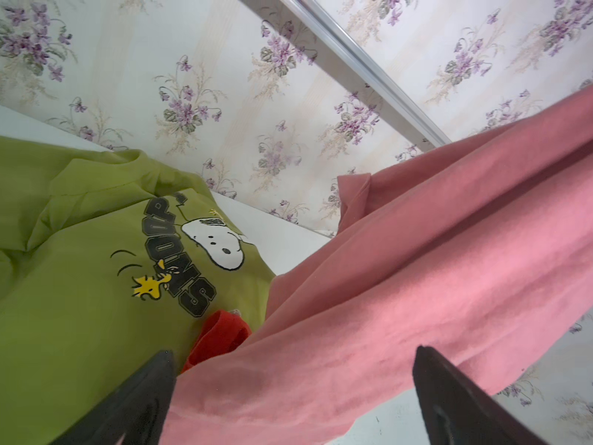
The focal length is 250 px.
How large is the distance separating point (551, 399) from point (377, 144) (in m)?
0.726

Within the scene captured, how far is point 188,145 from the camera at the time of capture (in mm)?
531

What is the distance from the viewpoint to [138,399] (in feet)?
0.242

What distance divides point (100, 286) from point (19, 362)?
0.248 ft

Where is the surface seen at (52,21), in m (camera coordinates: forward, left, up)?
(0.371, 0.366, 0.281)

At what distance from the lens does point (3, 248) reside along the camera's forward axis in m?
0.280

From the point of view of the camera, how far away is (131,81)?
0.439 meters

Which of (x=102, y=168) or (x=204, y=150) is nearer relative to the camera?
(x=102, y=168)

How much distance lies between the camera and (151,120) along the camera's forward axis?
0.485 metres

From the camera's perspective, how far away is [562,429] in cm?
58.9

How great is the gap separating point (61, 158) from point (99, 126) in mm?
134

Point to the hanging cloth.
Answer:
(408, 288)

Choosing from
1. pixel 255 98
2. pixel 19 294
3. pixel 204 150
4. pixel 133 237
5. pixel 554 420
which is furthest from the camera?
pixel 554 420

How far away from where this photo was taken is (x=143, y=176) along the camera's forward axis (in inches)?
14.00

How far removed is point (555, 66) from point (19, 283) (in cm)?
97.9

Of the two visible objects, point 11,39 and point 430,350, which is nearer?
point 430,350

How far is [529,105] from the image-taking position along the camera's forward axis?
609 millimetres

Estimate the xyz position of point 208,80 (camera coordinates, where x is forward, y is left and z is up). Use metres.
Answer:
(0.467, 0.165, 0.250)
